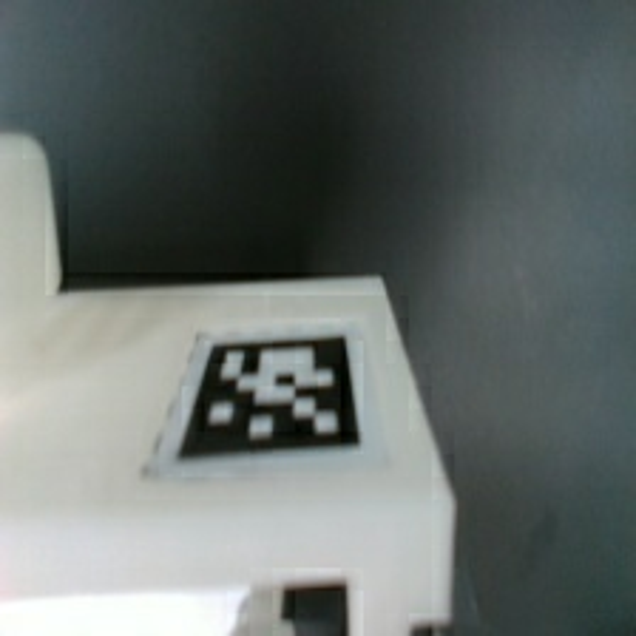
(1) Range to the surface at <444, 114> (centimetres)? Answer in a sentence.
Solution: The z-distance from the camera to the surface at <444, 114> is 10.6 cm.
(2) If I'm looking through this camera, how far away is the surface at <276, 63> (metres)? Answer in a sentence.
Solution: The camera is separated from the surface at <276, 63> by 0.100 m.
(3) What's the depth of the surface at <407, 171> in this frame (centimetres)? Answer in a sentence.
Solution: In this image, the depth of the surface at <407, 171> is roughly 10.7 cm.
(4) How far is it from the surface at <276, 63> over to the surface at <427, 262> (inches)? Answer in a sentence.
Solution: The surface at <276, 63> and the surface at <427, 262> are 1.8 in apart.
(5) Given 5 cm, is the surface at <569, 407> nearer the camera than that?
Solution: No
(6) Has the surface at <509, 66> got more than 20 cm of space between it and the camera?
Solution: No
